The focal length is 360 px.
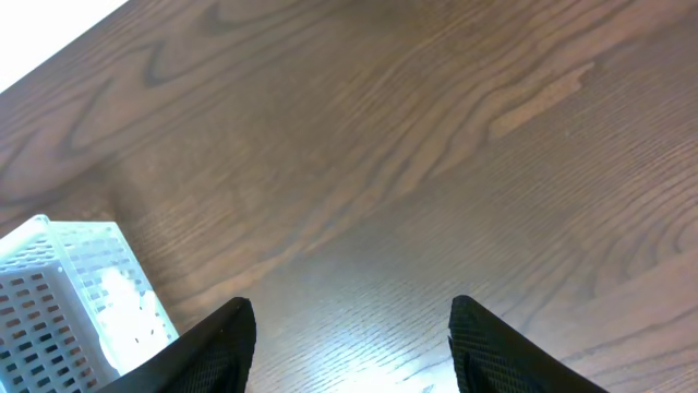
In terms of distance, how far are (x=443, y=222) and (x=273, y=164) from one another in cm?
18.8

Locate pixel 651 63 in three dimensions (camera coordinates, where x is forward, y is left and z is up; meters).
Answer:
(0.331, -0.289, 0.124)

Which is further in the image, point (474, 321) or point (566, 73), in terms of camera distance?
point (566, 73)

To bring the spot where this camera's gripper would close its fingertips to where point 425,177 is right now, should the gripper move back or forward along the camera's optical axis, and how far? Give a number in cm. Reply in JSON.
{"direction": "forward", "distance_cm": 26.4}

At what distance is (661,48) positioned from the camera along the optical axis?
12.99 inches

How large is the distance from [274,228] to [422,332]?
18.8 centimetres

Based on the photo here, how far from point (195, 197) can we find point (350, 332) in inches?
8.79

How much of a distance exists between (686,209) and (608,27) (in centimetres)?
18.6

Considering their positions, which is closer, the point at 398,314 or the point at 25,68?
the point at 398,314

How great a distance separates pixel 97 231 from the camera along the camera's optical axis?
14.59 inches

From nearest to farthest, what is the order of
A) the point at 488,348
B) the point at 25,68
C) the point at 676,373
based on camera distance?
the point at 488,348
the point at 676,373
the point at 25,68

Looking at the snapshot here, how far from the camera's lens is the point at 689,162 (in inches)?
12.88

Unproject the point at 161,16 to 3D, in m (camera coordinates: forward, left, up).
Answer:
(0.395, 0.207, 0.200)

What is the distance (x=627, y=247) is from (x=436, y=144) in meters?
0.205

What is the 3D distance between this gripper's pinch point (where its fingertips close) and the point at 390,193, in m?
0.275

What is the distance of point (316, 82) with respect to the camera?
14.68 inches

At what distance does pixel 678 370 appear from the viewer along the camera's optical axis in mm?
329

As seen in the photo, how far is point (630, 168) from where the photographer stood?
0.334 meters

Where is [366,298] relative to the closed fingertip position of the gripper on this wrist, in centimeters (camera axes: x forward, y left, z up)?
(27.3, -2.2, -7.3)

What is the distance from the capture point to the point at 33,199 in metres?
0.418

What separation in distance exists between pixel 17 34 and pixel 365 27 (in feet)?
1.191

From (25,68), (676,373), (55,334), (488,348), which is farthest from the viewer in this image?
(25,68)

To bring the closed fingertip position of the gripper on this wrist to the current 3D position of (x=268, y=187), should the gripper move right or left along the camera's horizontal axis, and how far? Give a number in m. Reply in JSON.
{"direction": "left", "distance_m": 0.082}

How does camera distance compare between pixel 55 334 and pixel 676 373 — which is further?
pixel 55 334

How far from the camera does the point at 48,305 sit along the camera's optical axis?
391mm

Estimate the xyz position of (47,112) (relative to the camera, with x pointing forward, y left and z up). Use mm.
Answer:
(415, 353, 97)

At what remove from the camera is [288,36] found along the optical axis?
37.7 cm
